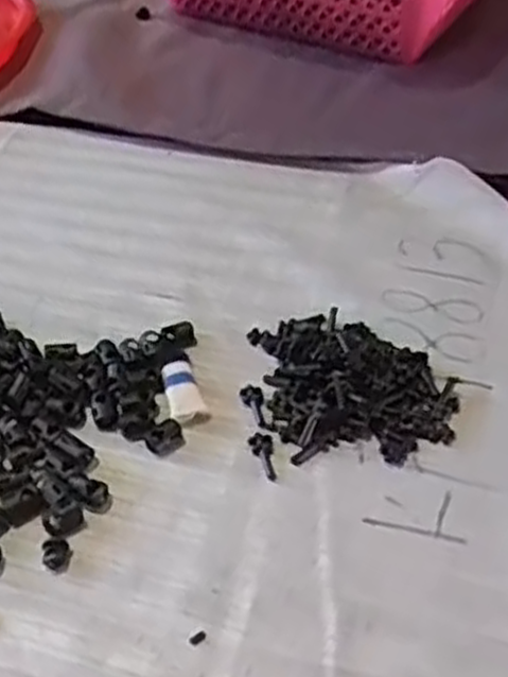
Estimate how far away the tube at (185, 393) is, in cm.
46.1
